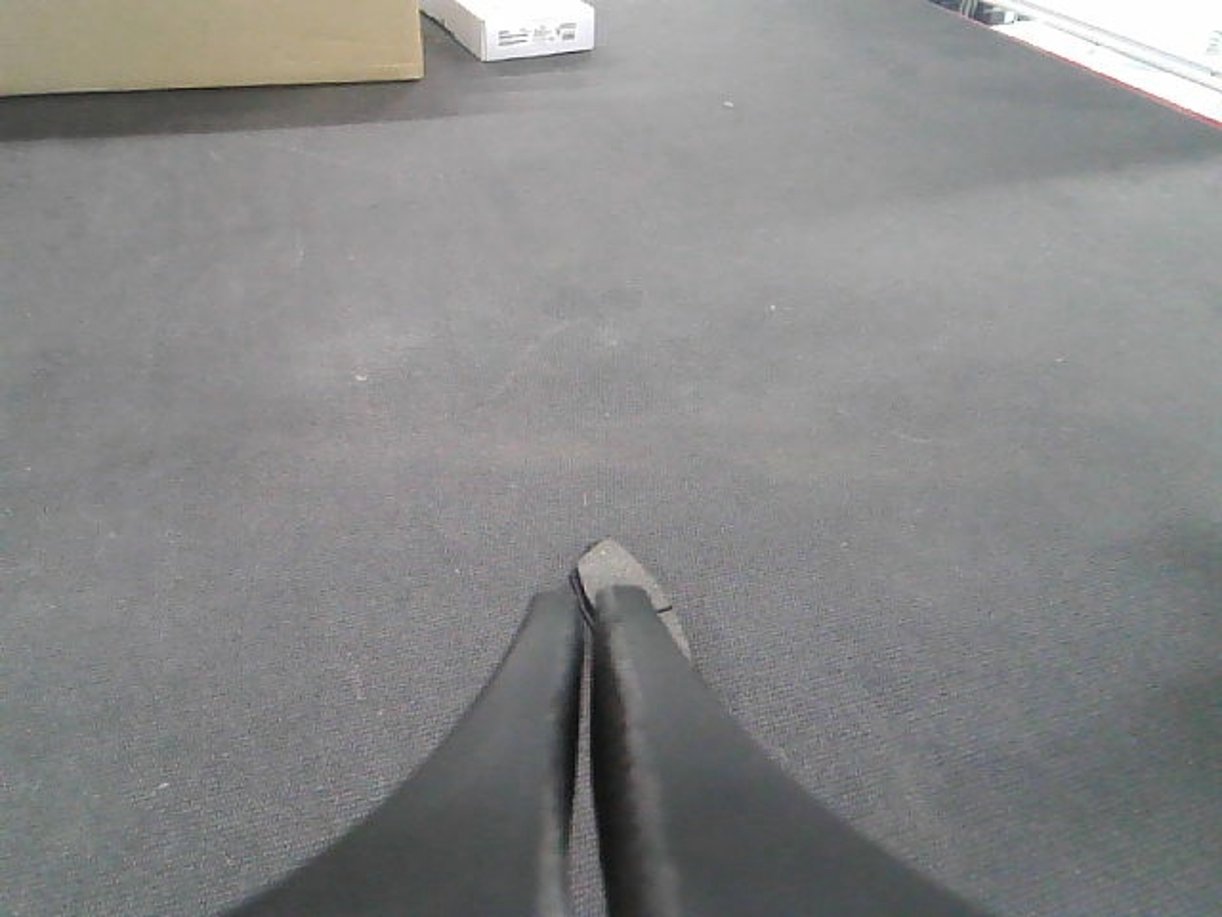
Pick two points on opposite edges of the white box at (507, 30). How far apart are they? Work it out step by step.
True size ≈ 17.0 cm
Edge pixels: (449, 30), (592, 30)
Size in the image = 592 - 449 = 143 px
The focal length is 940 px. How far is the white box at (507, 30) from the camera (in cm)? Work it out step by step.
Depth = focal length × true size / size in the image = 940 × 17.0 / 143 = 111.7 cm
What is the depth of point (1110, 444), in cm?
52.9
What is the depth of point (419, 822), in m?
0.07
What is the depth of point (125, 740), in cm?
36.2
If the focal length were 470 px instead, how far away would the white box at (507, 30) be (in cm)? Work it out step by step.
Depth = focal length × true size / size in the image = 470 × 17.0 / 143 = 55.9 cm
